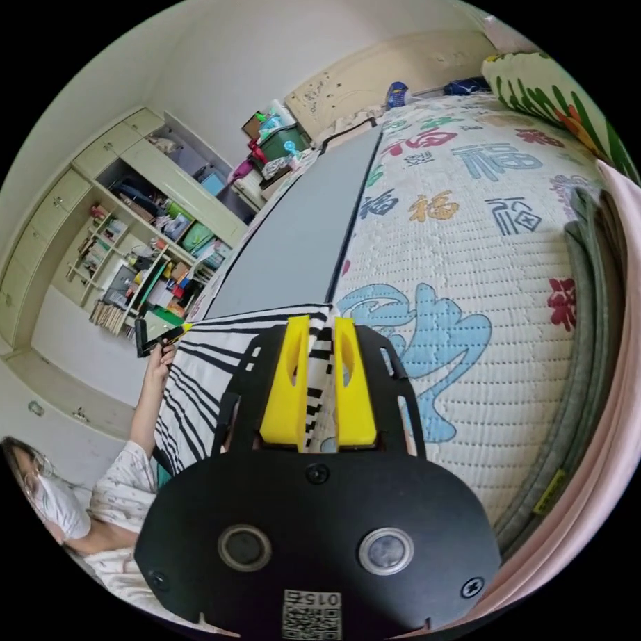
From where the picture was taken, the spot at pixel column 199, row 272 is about 2.9 m away.
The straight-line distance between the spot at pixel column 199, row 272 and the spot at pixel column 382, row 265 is 3.4 m.
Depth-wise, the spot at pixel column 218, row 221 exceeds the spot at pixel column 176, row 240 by 0.5 m.
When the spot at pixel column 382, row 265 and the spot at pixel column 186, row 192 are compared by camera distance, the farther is the spot at pixel column 186, row 192.
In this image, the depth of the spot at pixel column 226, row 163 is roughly 2.7 m.
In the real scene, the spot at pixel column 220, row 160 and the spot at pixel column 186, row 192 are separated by 0.9 m, point to point.
